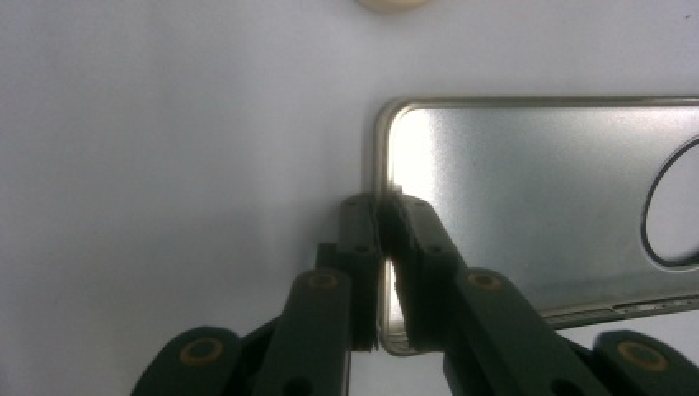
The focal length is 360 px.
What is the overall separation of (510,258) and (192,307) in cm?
10.2

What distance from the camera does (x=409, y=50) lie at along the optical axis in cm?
9.8

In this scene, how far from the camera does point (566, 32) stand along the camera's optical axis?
107 millimetres

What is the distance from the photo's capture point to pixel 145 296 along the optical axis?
101 millimetres

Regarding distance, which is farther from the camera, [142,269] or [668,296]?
[668,296]

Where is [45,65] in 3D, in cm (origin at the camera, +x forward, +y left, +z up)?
(8.1, 6.9, 3.0)

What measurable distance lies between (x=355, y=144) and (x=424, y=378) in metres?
0.089

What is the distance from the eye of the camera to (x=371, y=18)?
0.306ft

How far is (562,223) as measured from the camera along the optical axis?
0.417 feet

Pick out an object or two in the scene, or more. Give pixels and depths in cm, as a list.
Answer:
- grey phone case [528,205]: 12.1 cm

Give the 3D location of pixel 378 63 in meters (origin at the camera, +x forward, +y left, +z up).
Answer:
(0.097, -0.008, 0.036)

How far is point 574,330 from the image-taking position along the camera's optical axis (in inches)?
5.22

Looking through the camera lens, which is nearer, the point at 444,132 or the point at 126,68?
the point at 126,68

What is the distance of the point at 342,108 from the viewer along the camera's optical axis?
0.322ft

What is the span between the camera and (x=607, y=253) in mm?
134

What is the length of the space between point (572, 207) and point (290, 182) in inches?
3.90

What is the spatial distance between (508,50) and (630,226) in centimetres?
8.7

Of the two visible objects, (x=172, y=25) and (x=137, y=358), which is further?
(x=137, y=358)
